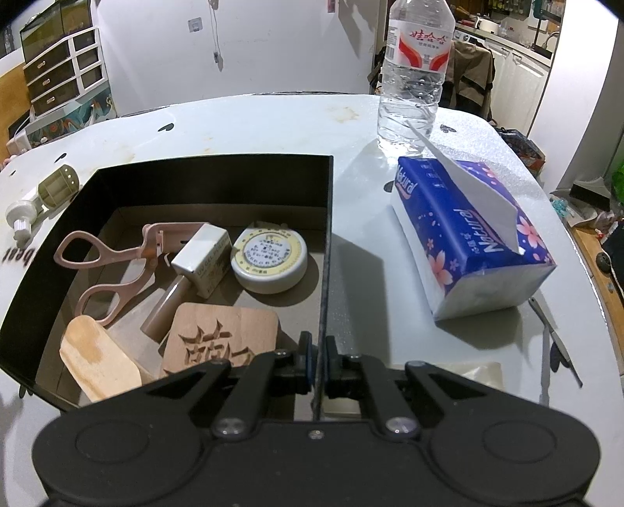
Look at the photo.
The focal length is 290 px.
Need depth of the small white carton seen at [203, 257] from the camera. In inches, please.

6.6

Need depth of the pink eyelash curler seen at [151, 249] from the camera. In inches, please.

7.1

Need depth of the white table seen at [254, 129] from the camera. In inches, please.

13.2

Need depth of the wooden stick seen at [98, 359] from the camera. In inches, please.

5.1

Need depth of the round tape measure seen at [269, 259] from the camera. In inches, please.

7.2

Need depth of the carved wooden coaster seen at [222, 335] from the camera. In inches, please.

6.0

